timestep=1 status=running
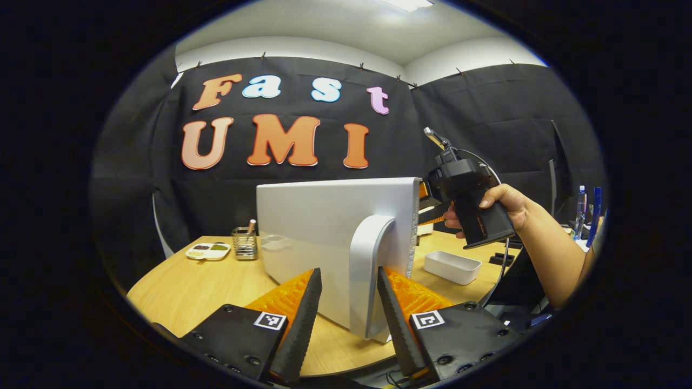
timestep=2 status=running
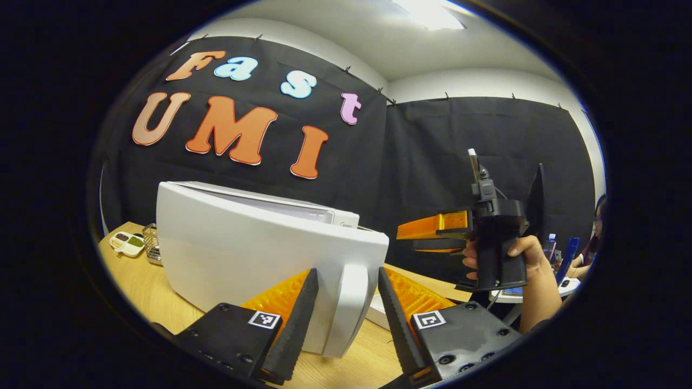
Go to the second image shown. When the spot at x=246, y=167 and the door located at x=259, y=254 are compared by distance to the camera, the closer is the door located at x=259, y=254.
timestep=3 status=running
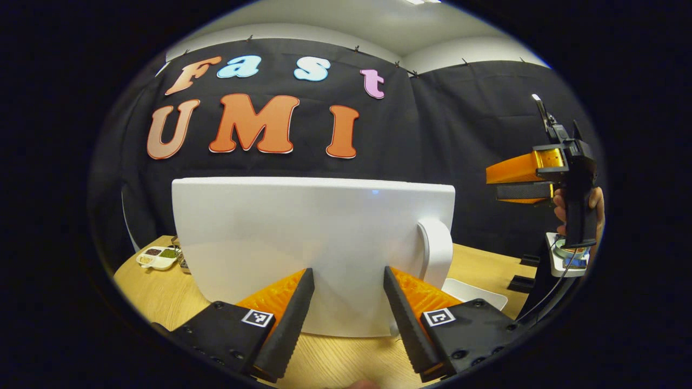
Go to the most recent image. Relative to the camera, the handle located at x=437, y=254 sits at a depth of thirteen centimetres.
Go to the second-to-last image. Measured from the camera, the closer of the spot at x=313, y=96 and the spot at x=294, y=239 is the spot at x=294, y=239.
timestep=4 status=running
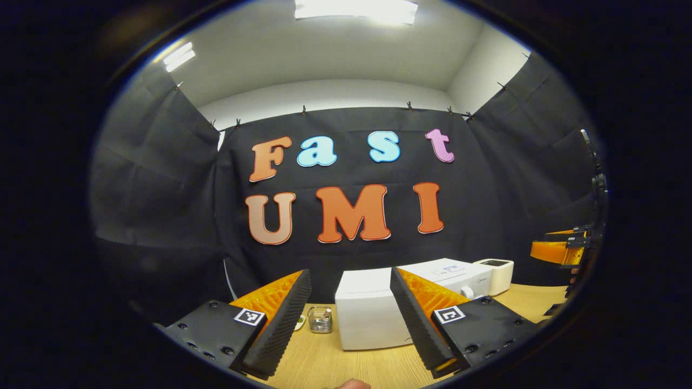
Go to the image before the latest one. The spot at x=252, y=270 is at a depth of thirteen centimetres.
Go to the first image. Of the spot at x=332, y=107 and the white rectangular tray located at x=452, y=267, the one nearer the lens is the white rectangular tray located at x=452, y=267.
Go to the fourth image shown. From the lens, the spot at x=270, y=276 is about seventy-nine centimetres away.
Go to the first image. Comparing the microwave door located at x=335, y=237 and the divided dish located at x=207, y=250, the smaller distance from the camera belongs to the microwave door.
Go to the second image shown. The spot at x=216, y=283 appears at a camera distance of thirteen centimetres.
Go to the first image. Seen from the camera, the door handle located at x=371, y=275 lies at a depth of twelve centimetres.
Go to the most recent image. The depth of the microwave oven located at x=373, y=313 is twenty-nine centimetres.
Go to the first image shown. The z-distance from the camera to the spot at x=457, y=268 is thirty-one centimetres.
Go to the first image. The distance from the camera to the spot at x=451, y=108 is one hundred three centimetres.
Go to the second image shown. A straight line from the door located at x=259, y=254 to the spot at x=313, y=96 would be one hundred centimetres long.
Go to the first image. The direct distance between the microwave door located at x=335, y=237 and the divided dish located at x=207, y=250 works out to fifty-seven centimetres.
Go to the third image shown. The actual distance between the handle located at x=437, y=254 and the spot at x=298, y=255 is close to twelve centimetres.
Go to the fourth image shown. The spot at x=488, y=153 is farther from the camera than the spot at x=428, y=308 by eighty-two centimetres.
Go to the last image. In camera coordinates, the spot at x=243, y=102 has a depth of one hundred seventy-six centimetres.
